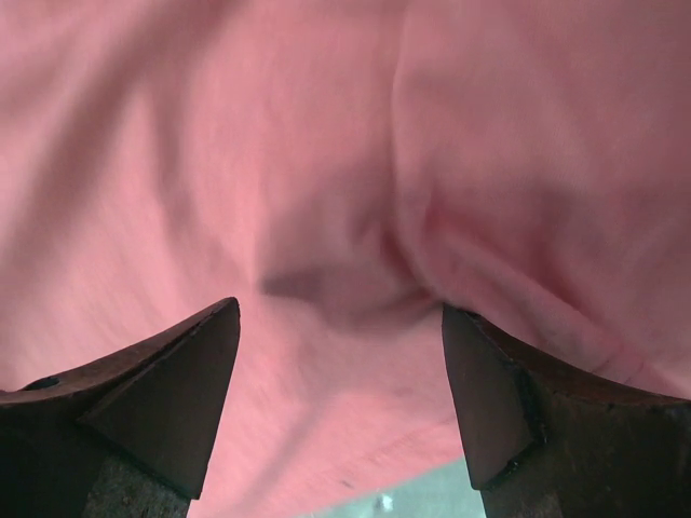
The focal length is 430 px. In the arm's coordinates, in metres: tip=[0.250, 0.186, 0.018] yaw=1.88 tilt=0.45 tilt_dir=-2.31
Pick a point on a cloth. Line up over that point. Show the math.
Cloth: pixel (347, 164)
Where the gripper would land: (344, 298)
Offset right in the picture ≈ 0.001 m
Offset up in the picture ≈ 0.050 m
Picture right, in the arm's axes = (cos(yaw), sin(yaw)) = (cos(1.88), sin(1.88)) = (-0.304, 0.953)
Picture up, in the arm's axes = (-sin(yaw), cos(yaw)) = (-0.953, -0.304)
Move = offset right · picture right + offset up · picture up = 0.001 · (-0.304, 0.953) + 0.050 · (-0.953, -0.304) = (-0.048, -0.014) m
New position = tip + move = (0.250, 0.186) + (-0.048, -0.014) = (0.202, 0.172) m
Length of the move = √((-0.048)² + (-0.014)²) = 0.050 m
Lined up before the move (within 0.02 m)? 0.050 ≥ 0.02, so no
